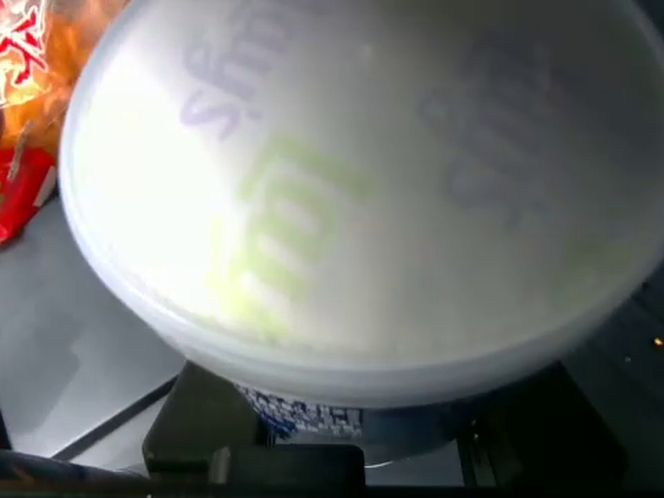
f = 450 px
Need the closer of the spot at (8,97) and the spot at (634,371) to the camera.
(A) the spot at (634,371)
(B) the spot at (8,97)
Answer:
A
Length of the straight line joining the spot at (47,242) and the spot at (8,97)?
(A) 93 mm
(B) 134 mm
(C) 193 mm
(D) 64 mm
Answer:
A
depth from camera for the spot at (57,233)
(A) 40 mm
(B) 79 mm
(C) 155 mm
(D) 303 mm
Answer:
D
Please tell me the depth of the spot at (47,242) as seen from the camera.
(A) 461 mm
(B) 1097 mm
(C) 299 mm
(D) 711 mm
Answer:
C
Depth reading at the spot at (50,320)?
(A) 151 mm
(B) 270 mm
Answer:
B
